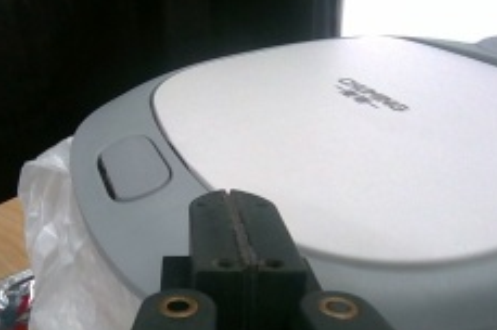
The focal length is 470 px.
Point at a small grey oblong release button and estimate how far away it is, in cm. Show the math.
Position in the image: (133, 168)
Opposite edges: (105, 182), (160, 154)
Size in the image = sqrt((160 - 105)^2 + (182 - 154)^2) = 62 px
Actual size: about 2.1 cm
Distance from the camera = focal length * actual size / size in the image = 470 * 2.1 / 62 = 15.9 cm
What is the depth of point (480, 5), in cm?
147.7
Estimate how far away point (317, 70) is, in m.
0.213
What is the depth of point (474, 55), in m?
0.207
